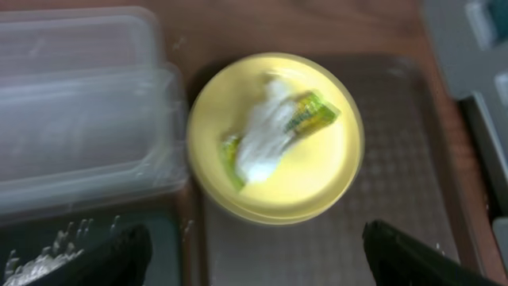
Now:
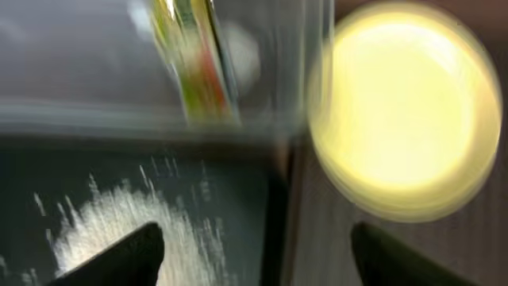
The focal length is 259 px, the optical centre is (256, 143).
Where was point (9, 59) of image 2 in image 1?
out of view
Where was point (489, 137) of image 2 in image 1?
[354, 142]
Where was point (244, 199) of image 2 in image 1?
[156, 244]
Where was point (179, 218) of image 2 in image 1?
hidden
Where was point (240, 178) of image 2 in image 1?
[150, 225]
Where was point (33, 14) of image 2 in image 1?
out of view
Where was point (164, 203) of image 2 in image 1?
hidden
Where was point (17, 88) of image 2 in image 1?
out of view
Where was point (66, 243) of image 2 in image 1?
out of view
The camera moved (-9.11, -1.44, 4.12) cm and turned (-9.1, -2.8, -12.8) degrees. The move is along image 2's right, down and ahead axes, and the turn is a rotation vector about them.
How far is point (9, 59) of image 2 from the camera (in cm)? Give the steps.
Match in image 1: out of view, so can't triangulate
Depth by eye ≈ 22.0 cm
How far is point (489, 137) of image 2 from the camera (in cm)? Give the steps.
Match in image 1: (354, 142)
Lens distortion: small
With the camera's turn undone = (354, 142) rotated by (9.1, 2.8, 12.8) degrees = (372, 124)
Disparity in x = 372 - 489 = -117 px
Pixels from centre = 372 - 256 = 116 px
Depth = (focal length × move right - pixels from centre × move ahead) / disparity = (259 × (-9.11) - 116 × 4.12) / (-117) = (-2359.49 - 477.92) / (-117) = -2837.41 / (-117) = 24.3 cm
